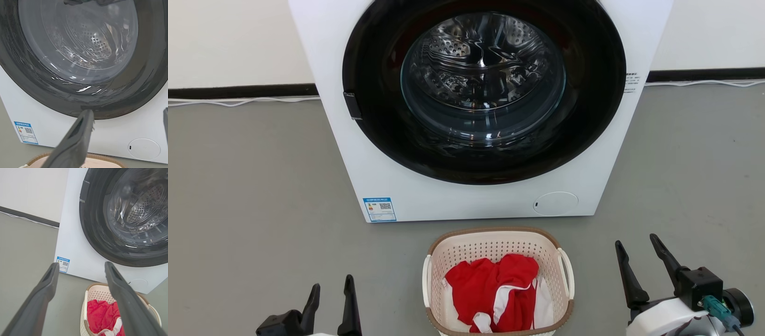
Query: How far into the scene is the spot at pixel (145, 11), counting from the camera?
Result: The spot at pixel (145, 11) has a depth from the camera of 0.378 meters.
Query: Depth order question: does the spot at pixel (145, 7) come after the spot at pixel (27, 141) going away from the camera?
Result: No
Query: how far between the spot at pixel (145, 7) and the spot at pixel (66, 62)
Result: Measured in 3D, the distance from the spot at pixel (145, 7) to the spot at pixel (66, 62) is 0.281 meters.
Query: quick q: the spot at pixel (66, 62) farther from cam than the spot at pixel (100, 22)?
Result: Yes
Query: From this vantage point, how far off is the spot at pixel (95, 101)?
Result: The estimated depth of the spot at pixel (95, 101) from the camera is 0.522 meters.
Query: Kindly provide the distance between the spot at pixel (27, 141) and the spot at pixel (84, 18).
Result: The distance separating the spot at pixel (27, 141) and the spot at pixel (84, 18) is roughly 0.554 meters.
